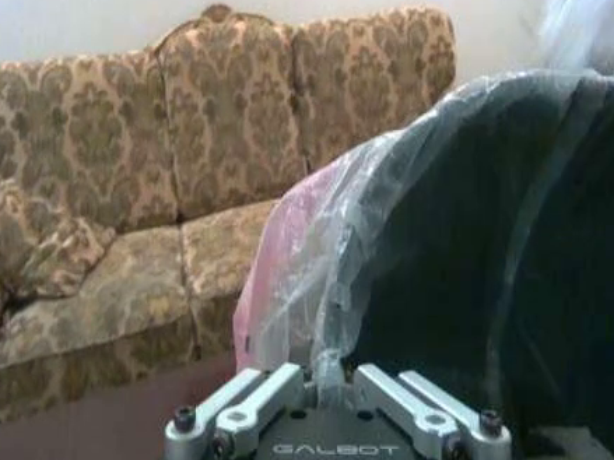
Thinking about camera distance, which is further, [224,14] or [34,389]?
[224,14]

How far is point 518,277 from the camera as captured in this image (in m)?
0.30

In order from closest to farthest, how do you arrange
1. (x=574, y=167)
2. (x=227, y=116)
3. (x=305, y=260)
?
1. (x=305, y=260)
2. (x=574, y=167)
3. (x=227, y=116)

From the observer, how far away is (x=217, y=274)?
131.3 cm

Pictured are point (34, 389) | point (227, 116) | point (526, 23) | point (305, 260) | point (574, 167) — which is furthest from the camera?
point (526, 23)

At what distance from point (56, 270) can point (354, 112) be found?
3.900 ft

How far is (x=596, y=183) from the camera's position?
286 mm

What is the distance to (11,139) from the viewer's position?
155.1 cm

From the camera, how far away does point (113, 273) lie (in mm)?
1381

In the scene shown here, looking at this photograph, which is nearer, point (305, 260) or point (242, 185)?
point (305, 260)

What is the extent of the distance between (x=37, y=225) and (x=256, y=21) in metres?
1.01

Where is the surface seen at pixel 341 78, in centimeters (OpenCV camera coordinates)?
(14.1, -47.2, 187.7)

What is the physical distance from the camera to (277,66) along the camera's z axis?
6.010 feet

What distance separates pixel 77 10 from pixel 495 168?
77.95 inches

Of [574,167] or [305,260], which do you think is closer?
[305,260]

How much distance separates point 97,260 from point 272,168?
0.70 meters

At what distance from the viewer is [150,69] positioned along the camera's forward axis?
170.8 cm

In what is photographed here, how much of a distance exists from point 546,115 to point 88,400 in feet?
2.55

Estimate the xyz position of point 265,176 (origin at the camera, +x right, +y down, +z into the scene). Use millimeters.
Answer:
(-173, -162, 1816)

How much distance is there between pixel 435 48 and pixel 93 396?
1727mm

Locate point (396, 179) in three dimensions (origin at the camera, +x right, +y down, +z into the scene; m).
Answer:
(0.049, -0.021, 0.253)

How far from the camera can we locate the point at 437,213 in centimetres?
28.1

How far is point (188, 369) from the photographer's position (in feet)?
2.79
